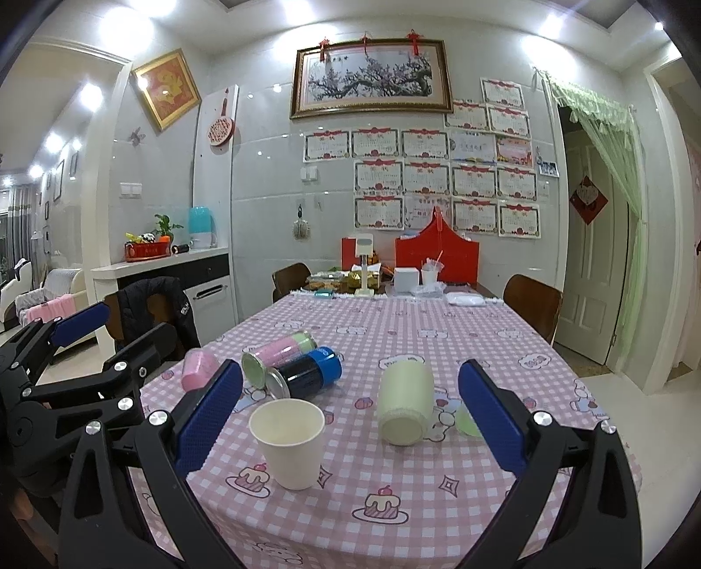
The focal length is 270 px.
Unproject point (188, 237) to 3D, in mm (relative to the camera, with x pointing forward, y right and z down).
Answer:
(1549, -1065, -321)

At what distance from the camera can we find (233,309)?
172.8 centimetres

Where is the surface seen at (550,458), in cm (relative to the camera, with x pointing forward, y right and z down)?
(4.7, 5.6, 4.8)

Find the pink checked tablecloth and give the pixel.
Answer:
(393, 481)

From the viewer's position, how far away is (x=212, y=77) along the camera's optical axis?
1.437 m

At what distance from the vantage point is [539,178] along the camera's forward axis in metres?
1.192

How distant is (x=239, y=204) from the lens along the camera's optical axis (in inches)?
62.86

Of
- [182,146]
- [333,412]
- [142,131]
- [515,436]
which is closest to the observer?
[515,436]

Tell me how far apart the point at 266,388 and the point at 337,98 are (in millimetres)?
1574

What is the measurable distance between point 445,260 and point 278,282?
0.761 meters

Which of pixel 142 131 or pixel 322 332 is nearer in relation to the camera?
pixel 322 332

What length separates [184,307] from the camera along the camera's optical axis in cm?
104.7

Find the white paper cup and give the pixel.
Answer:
(290,443)

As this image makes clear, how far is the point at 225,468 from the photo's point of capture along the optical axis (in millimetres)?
239

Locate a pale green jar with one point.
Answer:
[406, 402]

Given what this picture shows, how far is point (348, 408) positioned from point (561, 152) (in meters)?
1.789

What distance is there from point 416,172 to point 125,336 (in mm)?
1575

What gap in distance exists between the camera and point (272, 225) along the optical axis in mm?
1579

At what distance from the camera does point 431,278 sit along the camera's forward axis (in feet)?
3.512

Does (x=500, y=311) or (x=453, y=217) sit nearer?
(x=500, y=311)
